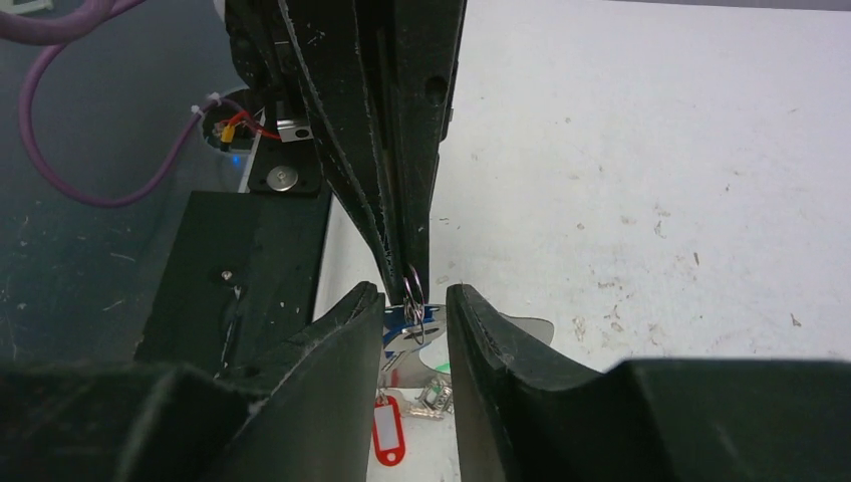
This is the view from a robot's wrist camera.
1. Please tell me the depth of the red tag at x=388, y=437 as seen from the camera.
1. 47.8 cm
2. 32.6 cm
2. 32.6 cm
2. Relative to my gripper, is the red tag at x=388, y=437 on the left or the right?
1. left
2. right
1. left
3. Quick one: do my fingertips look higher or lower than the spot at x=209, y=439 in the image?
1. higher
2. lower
1. higher
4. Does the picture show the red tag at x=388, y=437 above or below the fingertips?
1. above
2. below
2. below
